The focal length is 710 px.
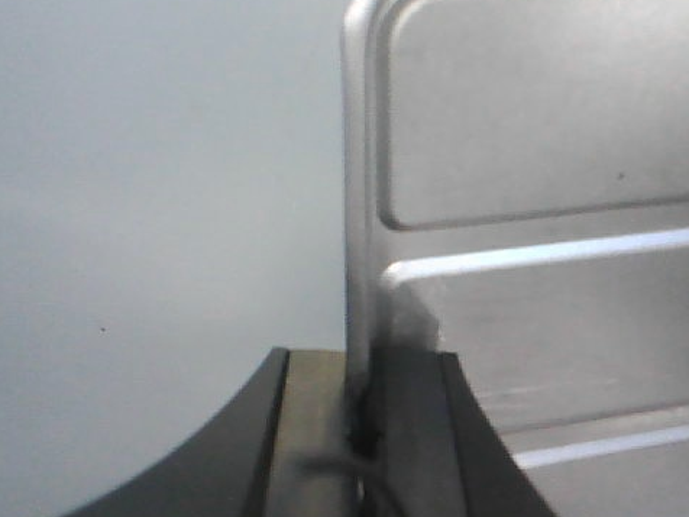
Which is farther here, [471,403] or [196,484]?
[471,403]

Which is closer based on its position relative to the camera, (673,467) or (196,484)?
(196,484)

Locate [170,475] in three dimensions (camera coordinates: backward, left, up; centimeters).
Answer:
(-7.8, 1.9, -2.4)

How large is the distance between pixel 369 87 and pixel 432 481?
0.196ft

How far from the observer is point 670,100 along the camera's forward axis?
0.126 meters

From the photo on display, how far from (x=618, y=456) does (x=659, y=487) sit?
0.015 meters

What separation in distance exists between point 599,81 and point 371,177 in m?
0.044

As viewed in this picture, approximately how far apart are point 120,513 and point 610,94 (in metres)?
0.101

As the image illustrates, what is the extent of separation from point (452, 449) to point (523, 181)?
2.19 inches

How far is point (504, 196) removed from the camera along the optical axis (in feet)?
0.409

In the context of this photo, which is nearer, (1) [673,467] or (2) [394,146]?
(2) [394,146]

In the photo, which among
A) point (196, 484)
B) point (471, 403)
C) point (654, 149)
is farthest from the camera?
point (654, 149)

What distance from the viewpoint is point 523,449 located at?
0.483 feet

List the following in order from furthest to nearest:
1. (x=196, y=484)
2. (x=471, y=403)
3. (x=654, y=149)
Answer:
(x=654, y=149) > (x=471, y=403) > (x=196, y=484)

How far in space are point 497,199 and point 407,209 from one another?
0.016 metres

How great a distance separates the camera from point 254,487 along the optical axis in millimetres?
78

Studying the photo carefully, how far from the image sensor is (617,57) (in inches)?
4.77

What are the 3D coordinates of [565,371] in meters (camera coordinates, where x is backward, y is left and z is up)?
(-0.143, -0.044, -0.022)

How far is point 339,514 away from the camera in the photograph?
0.081m

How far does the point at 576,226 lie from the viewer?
131 mm

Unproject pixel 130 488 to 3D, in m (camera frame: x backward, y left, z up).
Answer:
(-0.076, 0.022, -0.024)

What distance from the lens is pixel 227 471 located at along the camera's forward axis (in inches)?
3.15

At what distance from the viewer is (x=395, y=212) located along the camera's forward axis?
12.1cm
